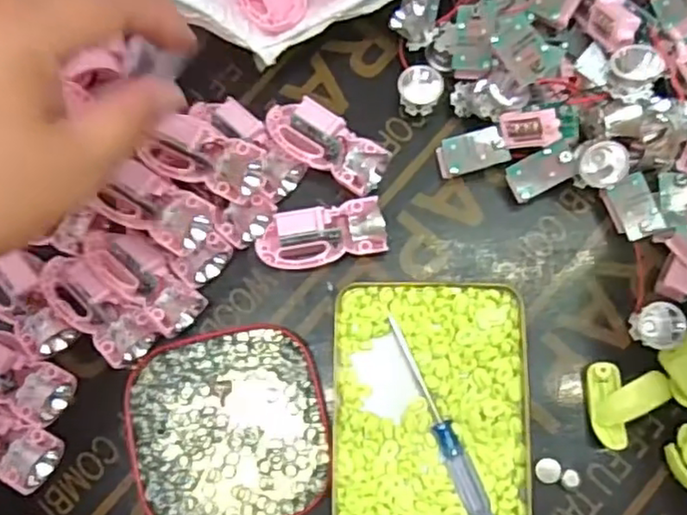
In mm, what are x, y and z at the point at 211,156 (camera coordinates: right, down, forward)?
(-67, -51, 331)

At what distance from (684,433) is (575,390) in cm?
5.3

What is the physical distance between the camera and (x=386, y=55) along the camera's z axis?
37.9cm

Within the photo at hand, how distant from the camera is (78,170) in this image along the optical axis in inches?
8.95

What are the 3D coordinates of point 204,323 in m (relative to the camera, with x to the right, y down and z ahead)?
(-0.075, 0.036, 0.352)

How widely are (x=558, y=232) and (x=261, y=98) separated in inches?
7.11

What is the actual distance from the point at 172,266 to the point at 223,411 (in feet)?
0.268

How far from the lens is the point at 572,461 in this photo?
32.9cm

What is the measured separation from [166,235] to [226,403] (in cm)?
9.4

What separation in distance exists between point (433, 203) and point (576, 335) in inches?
4.03

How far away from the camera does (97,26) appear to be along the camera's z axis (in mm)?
231

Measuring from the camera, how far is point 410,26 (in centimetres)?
35.5

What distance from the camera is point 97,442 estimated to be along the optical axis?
34.3 cm

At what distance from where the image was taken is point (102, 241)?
339 mm

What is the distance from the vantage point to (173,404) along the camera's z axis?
34.3cm

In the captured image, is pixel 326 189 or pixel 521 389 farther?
pixel 326 189

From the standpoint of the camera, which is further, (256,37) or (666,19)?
(256,37)

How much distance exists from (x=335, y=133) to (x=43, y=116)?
0.548 ft

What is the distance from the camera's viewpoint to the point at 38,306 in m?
0.339

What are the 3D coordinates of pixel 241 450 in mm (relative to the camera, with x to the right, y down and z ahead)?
(-53, 101, 338)
